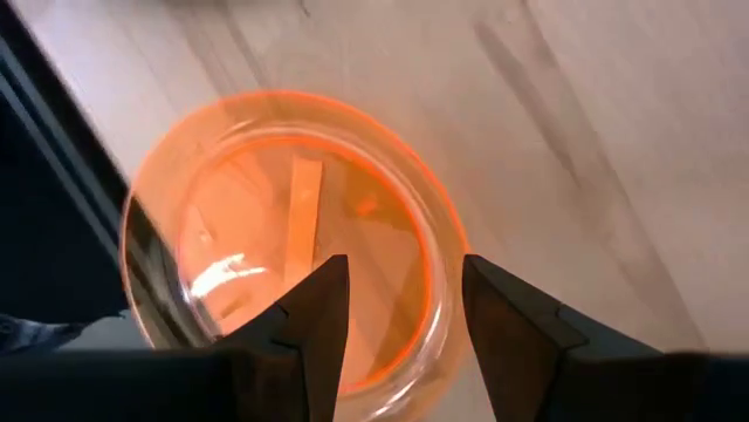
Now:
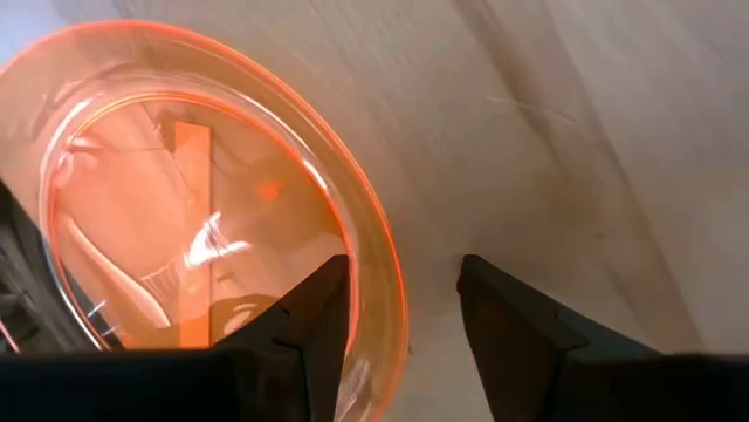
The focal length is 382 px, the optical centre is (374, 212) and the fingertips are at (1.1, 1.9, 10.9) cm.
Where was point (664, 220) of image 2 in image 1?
[654, 223]
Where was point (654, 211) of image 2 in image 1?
[647, 216]
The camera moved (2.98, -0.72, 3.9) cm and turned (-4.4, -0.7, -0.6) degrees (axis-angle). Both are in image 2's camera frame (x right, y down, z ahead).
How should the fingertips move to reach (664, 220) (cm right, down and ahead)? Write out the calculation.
In image 1: (654, 223)
Lens distortion: small
Without the rotation = (654, 223) rotated by (4.4, 0.7, 0.6) degrees = (661, 197)
Parallax in y = 197 − 220 = -23 px
Pixels from centre = 197 − 212 = -15 px
Depth = (focal length × move down − pixels from centre × move ahead) / parallax = (382 × (-0.72) − (-15) × 3.9) / (-23) = (-275.04 − (-58.5)) / (-23) = -216.54 / (-23) = 9.4 cm
Right of the camera = (x − centre x) × depth / focal length = (664 − 374) × 9.4 / 382 = 7.1 cm
Down from the camera = (y − centre y) × depth / focal length = (220 − 212) × 9.4 / 382 = 0.2 cm
Offset = (right, down, depth) − fingertips = (7.1, 0.2, 9.4) − (1.1, 1.9, 10.9) = (6.0, -1.7, -1.5) cm
If I closed now, would that point be between the fingertips? no
